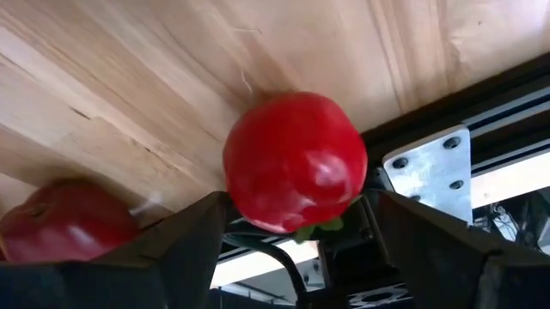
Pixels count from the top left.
Taking depth into account, point [509, 164] and point [295, 143] are 18.2 cm apart.
Point [222, 186] and point [222, 54] sit about 10.6 cm from each other.
Point [208, 163] sits 18.7 cm from the camera.
Point [119, 95] lies at roughly 14.0 cm from the camera.
